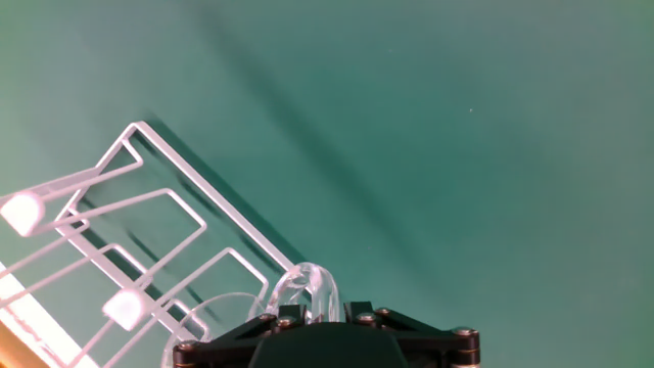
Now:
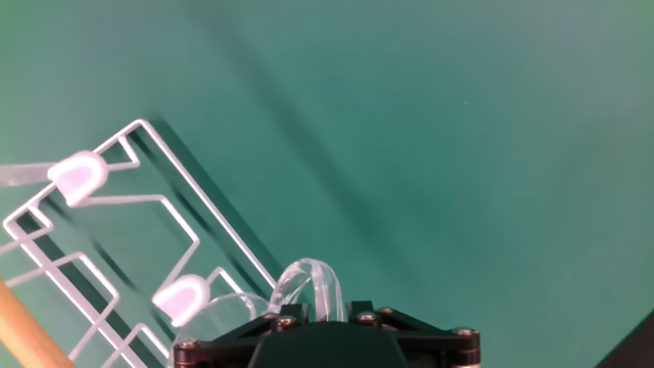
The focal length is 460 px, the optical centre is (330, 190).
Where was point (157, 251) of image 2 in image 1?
[176, 239]
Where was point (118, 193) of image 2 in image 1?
[135, 193]
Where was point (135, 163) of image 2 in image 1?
[139, 162]
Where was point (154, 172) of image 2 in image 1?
[161, 168]
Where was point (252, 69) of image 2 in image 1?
[230, 59]
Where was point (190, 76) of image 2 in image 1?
[174, 75]
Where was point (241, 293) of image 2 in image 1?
[253, 272]
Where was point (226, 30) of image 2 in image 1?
[198, 23]
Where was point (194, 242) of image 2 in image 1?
[205, 229]
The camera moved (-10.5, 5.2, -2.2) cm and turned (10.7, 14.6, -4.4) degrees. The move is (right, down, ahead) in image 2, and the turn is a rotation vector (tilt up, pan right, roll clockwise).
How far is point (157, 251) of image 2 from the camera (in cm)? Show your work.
Same point in image 1: (176, 239)
Lens distortion: small
Corrected for the turn = (176, 239) rotated by (-10.7, -14.6, 4.4) degrees = (12, 323)
Shift in x = 12 - 157 = -145 px
Pixels from centre = 12 - 330 = -318 px
Depth = (focal length · move right - pixels from centre · move ahead) / shift = (460 · (-10.5) - (-318) · (-2.2)) / (-145) = (-4830 - 699.6) / (-145) = -5529.6 / (-145) = 38.1 cm
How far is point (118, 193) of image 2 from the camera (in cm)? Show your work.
Same point in image 1: (135, 193)
Lens distortion: small
Corrected for the turn = (135, 193) rotated by (-10.7, -14.6, 4.4) degrees = (-33, 265)
Shift in x = -33 - 118 = -151 px
Pixels from centre = -33 - 330 = -363 px
Depth = (focal length · move right - pixels from centre · move ahead) / shift = (460 · (-10.5) - (-363) · (-2.2)) / (-151) = (-4830 - 798.6) / (-151) = -5628.6 / (-151) = 37.3 cm
